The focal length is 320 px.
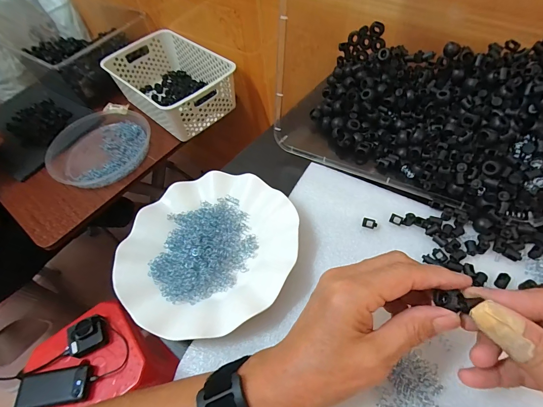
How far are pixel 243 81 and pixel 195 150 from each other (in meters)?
0.598

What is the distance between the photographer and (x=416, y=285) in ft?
0.652

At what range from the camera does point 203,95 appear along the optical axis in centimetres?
70.8

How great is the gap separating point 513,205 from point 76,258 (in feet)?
4.297

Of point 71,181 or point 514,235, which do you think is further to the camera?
point 71,181

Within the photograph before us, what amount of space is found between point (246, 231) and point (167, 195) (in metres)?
0.107

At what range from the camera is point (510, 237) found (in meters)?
0.306

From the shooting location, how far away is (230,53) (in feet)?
2.453

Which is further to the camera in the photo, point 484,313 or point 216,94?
point 216,94

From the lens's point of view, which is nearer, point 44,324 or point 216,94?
point 216,94

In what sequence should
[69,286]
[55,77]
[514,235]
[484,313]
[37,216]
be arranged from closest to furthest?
[484,313]
[514,235]
[37,216]
[55,77]
[69,286]

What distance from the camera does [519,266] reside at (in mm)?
295

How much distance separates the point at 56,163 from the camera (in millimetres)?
737

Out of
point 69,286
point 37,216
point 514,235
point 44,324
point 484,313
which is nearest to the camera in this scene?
point 484,313

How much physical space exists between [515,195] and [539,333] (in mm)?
184

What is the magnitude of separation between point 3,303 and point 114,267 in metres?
0.738

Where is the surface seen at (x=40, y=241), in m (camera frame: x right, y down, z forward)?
(-0.466, 0.077, 0.641)

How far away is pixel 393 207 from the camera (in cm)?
34.4

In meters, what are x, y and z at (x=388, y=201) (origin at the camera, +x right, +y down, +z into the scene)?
(0.128, -0.002, 0.349)

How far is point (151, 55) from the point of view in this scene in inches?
34.04

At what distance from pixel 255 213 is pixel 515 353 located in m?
0.244

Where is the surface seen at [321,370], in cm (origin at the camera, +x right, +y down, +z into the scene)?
(3.1, 10.3, 19.6)

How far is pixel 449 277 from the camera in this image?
20.5cm
